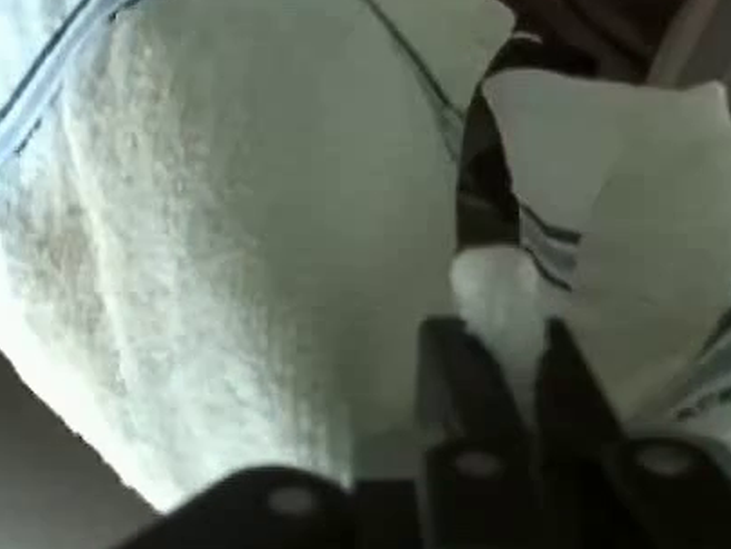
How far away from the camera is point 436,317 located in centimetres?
17.2

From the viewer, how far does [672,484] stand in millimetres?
127

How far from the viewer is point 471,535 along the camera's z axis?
113 millimetres

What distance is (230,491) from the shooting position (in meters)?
0.121

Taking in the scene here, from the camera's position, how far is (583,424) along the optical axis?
0.142 metres

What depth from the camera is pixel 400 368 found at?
185mm

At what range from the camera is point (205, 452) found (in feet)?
0.624

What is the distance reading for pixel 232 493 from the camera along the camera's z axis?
12.0cm
